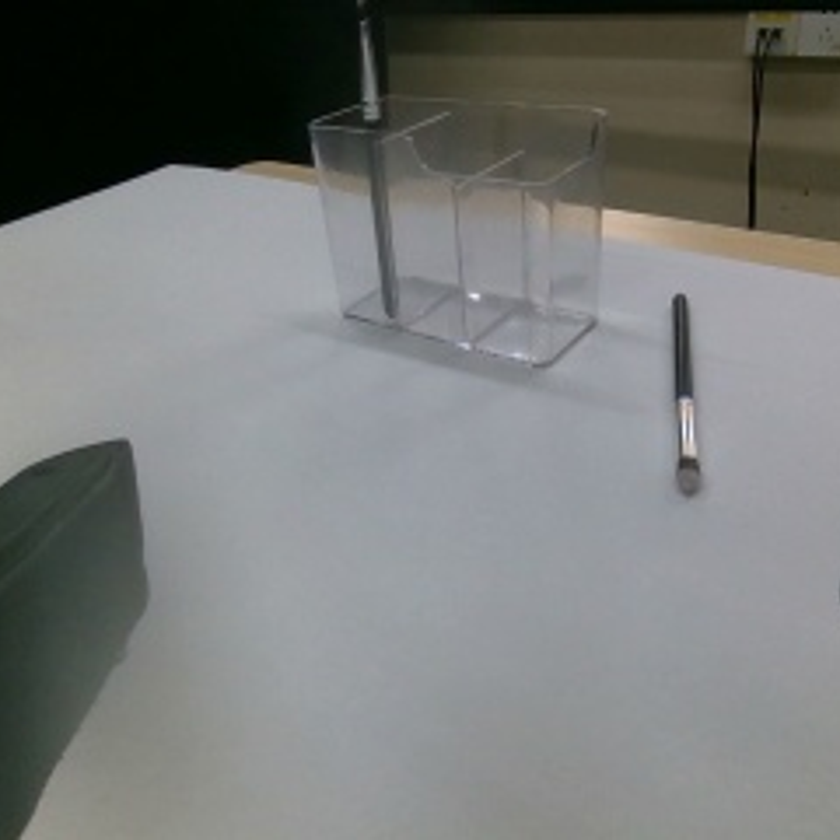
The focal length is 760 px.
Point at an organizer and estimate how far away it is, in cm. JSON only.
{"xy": [467, 229], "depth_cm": 32.7}
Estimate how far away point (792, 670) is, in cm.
20.3
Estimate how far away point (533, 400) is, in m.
0.324
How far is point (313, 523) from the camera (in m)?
0.272
